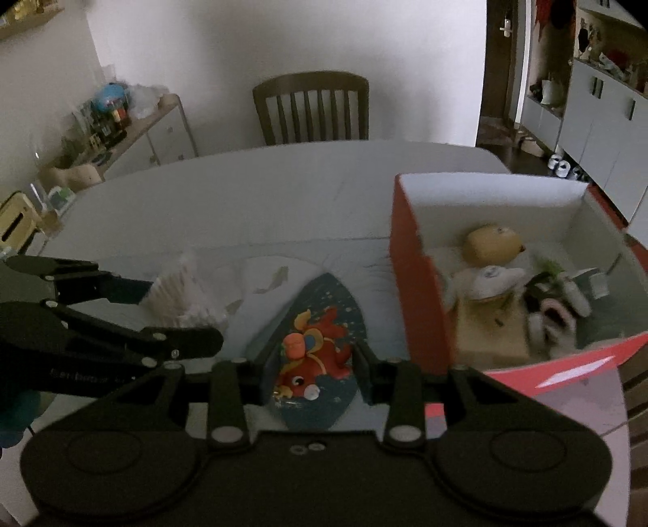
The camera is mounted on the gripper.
distance from pixel (549, 452) to pixel (204, 341) (centimetres) = 17
distance from pixel (214, 245) to pixel (522, 314) (centimetres) = 39
distance from pixel (346, 115) to pixel (331, 303) (centimetres) = 100
pixel (120, 214) compared to pixel (346, 115), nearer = pixel (120, 214)
camera-to-pixel (204, 341) distance (centimetres) = 16
nearest to cam (pixel (214, 245)|pixel (331, 303)) = pixel (331, 303)
depth of pixel (522, 314) (centimetres) = 25
